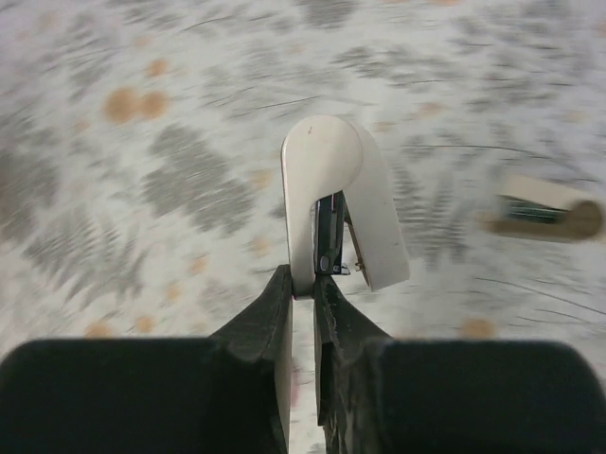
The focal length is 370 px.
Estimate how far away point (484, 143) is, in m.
0.277
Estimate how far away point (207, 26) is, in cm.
35.4
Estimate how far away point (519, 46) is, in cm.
27.7
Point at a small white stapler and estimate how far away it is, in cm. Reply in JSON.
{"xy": [333, 163], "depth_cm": 12.0}
